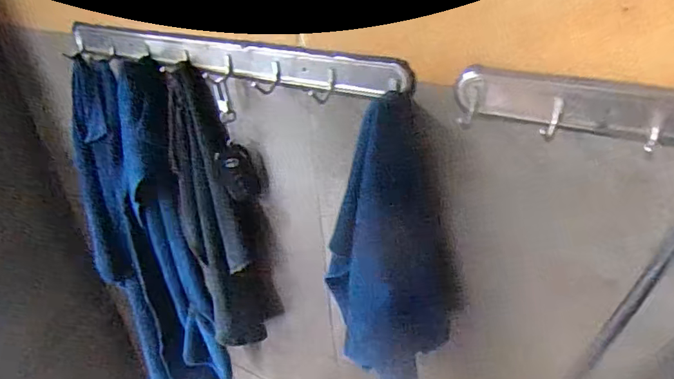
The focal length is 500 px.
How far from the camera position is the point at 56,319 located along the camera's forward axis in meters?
1.043

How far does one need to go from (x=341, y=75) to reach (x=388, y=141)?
84 mm

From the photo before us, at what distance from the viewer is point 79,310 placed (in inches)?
42.47

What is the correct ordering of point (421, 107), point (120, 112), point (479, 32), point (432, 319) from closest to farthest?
1. point (479, 32)
2. point (421, 107)
3. point (432, 319)
4. point (120, 112)

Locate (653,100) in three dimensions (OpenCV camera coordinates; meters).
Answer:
(0.223, -0.063, 0.352)

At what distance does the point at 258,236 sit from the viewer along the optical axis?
67.1cm

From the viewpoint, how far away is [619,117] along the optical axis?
0.368 meters

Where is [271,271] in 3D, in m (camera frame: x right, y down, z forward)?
(-0.092, 0.115, 0.706)

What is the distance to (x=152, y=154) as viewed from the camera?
0.627 metres

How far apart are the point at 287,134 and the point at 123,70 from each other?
22.5 cm

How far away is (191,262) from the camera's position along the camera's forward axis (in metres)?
0.710

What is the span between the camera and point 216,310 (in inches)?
28.50

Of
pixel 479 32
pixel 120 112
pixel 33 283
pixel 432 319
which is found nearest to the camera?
pixel 479 32

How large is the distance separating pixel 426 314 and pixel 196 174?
324 mm

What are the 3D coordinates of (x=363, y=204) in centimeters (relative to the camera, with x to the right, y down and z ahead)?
(2.5, 1.4, 46.7)

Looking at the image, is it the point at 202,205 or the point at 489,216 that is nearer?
the point at 489,216

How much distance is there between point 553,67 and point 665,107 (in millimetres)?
79

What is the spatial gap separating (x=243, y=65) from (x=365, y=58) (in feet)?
0.507

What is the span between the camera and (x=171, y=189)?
65.1cm

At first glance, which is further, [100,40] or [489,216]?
[100,40]

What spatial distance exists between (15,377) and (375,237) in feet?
3.037

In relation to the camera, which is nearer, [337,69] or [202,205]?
[337,69]

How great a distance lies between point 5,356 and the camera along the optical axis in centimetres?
97.1
